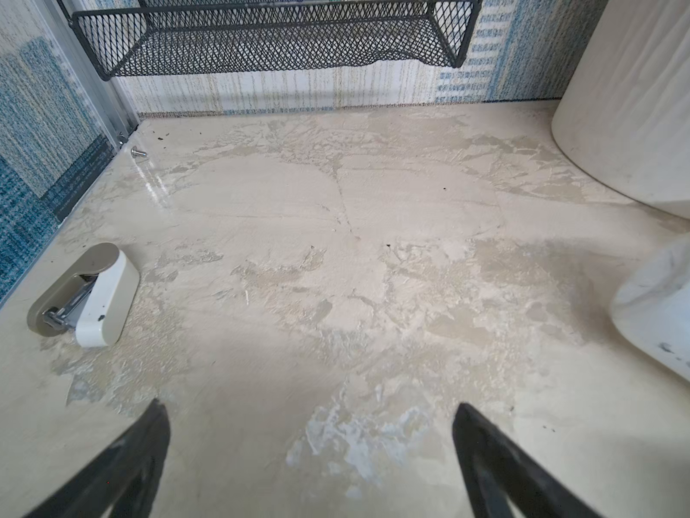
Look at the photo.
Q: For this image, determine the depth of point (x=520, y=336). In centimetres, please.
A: Approximately 19.5 centimetres
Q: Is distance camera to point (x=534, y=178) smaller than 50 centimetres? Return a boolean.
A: True
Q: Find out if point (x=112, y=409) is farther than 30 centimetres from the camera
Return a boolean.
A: False
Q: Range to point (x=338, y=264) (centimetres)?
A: Approximately 22.2 centimetres
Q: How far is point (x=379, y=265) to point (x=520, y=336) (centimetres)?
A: Approximately 9.6 centimetres
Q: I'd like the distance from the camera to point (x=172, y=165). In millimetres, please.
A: Approximately 293 millimetres
